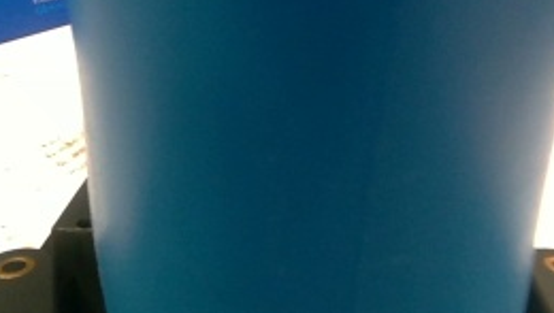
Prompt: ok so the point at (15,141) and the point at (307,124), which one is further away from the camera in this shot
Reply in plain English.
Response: Checking the point at (15,141) against the point at (307,124), the farther from the camera turns out to be the point at (15,141).

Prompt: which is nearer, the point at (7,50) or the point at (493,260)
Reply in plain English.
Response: Looking at the point at (7,50) and the point at (493,260), what sits nearer the lens is the point at (493,260).

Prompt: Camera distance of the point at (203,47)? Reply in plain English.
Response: The point at (203,47) lies at roughly 0.041 m from the camera.

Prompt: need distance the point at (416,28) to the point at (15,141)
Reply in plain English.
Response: In the real scene, the point at (416,28) and the point at (15,141) are separated by 0.256 m, point to point.

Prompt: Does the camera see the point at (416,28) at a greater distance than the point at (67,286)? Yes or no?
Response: no

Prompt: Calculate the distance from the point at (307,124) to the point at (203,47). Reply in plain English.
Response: The estimated distance from the point at (203,47) to the point at (307,124) is 0.012 m.

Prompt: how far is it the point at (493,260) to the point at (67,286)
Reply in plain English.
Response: The point at (493,260) and the point at (67,286) are 0.064 m apart.

